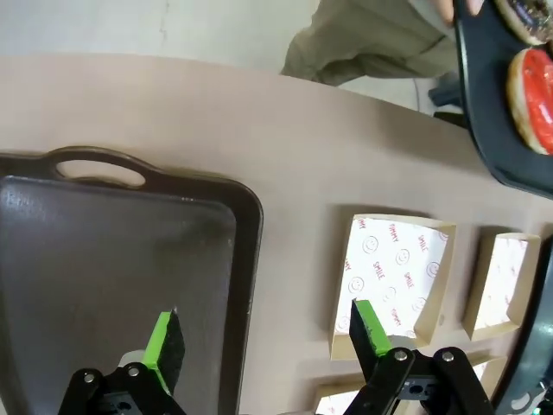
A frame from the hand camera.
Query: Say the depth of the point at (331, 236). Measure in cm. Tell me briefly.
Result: That's 30.6cm.
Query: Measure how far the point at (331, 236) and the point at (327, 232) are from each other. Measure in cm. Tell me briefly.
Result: Somewhere around 0.7cm.
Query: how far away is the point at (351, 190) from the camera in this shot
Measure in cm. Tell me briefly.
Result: Looks like 30.6cm.
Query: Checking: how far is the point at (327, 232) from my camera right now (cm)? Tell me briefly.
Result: Somewhere near 30.5cm.
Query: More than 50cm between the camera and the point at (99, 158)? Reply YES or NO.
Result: NO
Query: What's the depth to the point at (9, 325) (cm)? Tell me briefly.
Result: Its depth is about 23.5cm.
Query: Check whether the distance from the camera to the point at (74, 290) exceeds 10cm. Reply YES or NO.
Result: YES
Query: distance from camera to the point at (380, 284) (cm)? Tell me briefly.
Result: 32.4cm or so.
